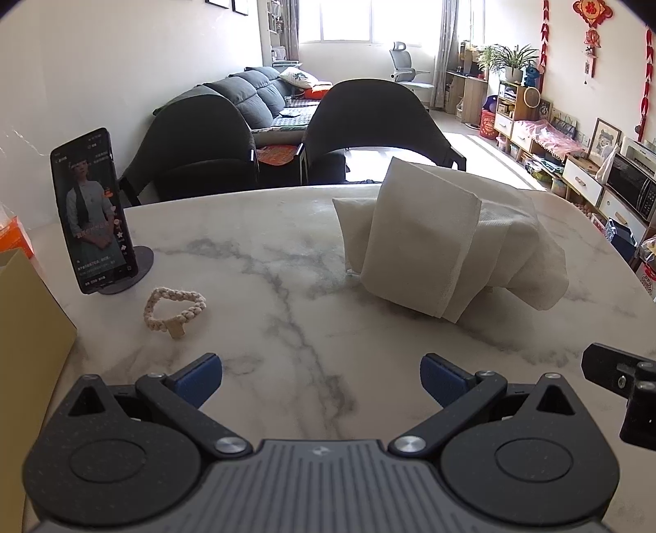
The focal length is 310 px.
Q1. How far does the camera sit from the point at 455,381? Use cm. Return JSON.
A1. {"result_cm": 10.1}

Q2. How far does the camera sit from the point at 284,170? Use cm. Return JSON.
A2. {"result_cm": 102.0}

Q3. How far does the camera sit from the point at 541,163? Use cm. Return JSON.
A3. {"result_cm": 203.7}

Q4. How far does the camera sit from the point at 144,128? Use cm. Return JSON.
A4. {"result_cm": 101.4}

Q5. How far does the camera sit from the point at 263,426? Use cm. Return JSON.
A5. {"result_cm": 18.8}

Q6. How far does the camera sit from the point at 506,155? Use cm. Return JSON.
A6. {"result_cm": 259.4}

